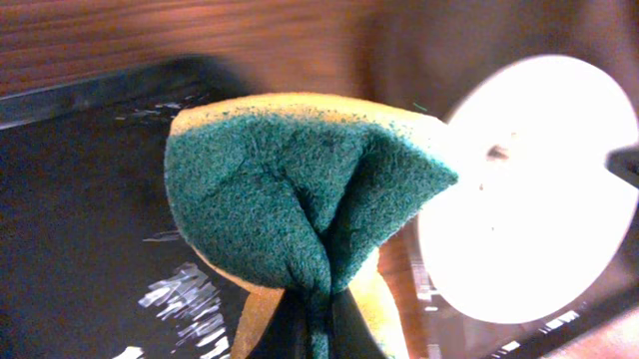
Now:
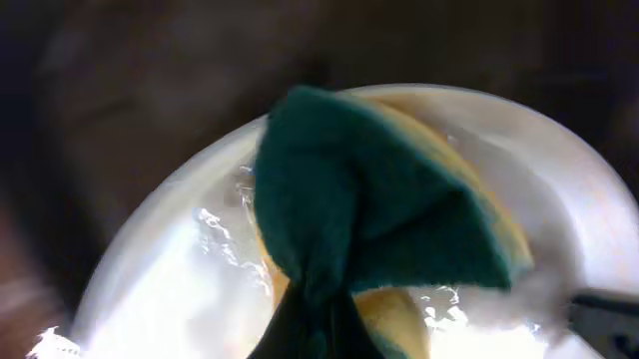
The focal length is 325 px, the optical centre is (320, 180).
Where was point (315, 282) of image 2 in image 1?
on the gripper
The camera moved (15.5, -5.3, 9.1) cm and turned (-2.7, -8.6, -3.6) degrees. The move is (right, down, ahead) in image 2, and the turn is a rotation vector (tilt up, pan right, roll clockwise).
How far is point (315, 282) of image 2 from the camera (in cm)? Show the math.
Match in image 1: it moves with the camera, so can't triangulate
Depth: about 8.5 cm
